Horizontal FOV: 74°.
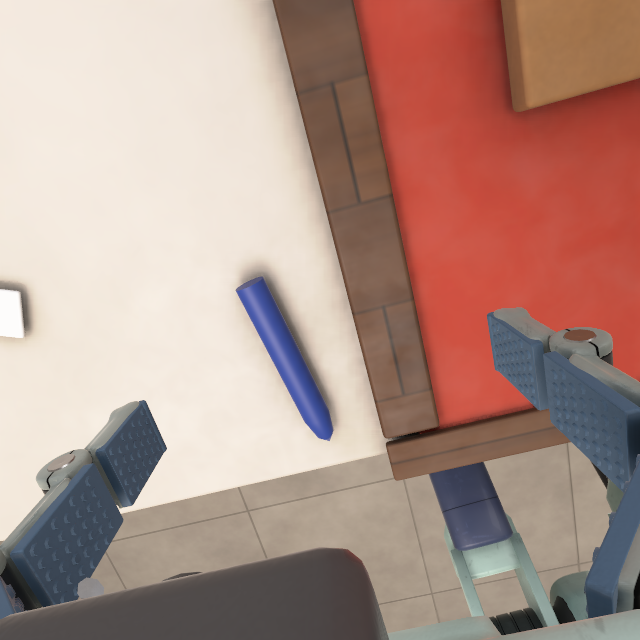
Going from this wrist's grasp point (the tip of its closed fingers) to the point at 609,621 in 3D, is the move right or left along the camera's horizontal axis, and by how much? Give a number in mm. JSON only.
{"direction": "right", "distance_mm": 28}

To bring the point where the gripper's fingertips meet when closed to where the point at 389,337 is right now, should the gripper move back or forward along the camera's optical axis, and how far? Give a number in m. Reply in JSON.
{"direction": "forward", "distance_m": 0.168}

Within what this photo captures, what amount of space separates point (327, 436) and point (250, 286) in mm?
149

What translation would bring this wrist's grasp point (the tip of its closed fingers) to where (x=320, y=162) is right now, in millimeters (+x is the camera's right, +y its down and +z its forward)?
(1, -136, 126)

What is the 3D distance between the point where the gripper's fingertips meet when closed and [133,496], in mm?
77

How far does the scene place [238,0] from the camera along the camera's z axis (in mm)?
283

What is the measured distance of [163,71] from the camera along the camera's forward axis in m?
0.30

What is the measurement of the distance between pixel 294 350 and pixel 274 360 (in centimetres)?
1.8

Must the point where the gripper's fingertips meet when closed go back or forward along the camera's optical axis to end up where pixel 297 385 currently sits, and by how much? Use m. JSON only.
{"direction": "forward", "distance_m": 0.179}

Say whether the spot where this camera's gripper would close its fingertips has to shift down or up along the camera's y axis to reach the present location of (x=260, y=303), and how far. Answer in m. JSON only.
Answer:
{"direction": "up", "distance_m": 0.038}

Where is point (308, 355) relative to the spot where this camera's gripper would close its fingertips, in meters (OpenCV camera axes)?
(-0.009, 0.005, 0.194)

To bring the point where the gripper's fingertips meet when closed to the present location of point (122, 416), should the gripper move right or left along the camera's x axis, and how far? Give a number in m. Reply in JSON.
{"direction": "left", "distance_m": 0.074}

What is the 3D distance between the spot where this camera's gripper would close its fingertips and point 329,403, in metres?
0.21

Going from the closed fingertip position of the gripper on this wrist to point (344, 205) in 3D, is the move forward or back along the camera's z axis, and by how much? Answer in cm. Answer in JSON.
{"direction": "forward", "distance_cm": 13.6}

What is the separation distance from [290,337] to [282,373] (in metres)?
0.03

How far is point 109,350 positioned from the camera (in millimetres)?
362

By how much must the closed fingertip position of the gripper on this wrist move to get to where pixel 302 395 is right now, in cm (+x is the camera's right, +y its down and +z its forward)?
(-1.4, 3.7, 18.2)

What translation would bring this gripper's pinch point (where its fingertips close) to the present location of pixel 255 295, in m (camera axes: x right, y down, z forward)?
(-0.049, -0.044, 0.153)

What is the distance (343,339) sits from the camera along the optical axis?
0.36 meters

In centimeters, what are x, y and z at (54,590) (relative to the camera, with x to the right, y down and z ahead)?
(-6.8, 6.9, 10.8)
